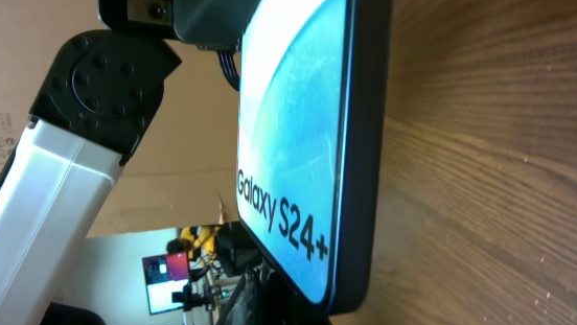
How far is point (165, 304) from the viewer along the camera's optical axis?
10.759ft

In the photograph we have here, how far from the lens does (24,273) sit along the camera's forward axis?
0.677 ft

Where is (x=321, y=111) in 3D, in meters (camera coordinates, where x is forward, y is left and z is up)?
(0.062, -0.006, 0.009)

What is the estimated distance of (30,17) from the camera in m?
0.640

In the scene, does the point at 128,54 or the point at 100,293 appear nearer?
the point at 128,54

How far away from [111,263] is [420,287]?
3646 mm

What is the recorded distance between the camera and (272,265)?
0.085 meters

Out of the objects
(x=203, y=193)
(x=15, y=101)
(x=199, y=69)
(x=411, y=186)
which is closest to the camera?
(x=411, y=186)

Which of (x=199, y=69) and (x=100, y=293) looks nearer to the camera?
(x=199, y=69)

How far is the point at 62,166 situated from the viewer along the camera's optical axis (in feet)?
0.645

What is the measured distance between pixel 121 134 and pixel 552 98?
259mm

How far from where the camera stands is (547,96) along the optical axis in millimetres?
207

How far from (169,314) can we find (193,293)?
86.7 centimetres

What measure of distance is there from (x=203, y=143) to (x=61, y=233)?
65.4 centimetres

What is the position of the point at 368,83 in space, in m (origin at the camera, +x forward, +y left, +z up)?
(0.055, -0.013, 0.013)

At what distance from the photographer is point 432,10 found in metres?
0.288

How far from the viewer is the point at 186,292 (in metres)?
2.677

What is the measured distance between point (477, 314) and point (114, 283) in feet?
12.432

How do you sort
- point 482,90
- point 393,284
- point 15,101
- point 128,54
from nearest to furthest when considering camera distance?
1. point 128,54
2. point 482,90
3. point 393,284
4. point 15,101

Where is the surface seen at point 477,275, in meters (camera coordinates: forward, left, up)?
(0.264, -0.147, -0.088)

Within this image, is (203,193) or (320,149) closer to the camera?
(320,149)

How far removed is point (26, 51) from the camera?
0.653 metres

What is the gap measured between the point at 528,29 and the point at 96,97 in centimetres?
26.5
